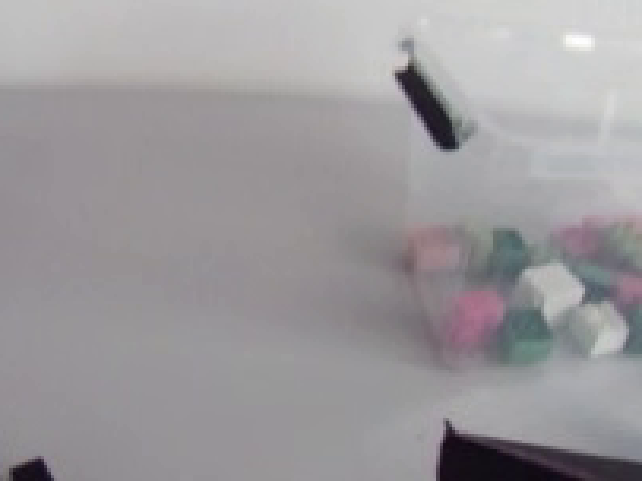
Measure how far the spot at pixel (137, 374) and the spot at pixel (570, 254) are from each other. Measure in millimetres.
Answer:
270 millimeters.
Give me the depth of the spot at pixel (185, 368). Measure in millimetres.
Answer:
436 millimeters.
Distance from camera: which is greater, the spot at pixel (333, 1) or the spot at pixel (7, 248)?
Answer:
The spot at pixel (333, 1).
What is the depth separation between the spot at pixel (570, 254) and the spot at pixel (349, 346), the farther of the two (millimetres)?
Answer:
71 millimeters.
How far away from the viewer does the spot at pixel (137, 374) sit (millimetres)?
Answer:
428 millimeters.
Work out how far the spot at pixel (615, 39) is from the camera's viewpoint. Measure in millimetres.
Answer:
504 millimeters.
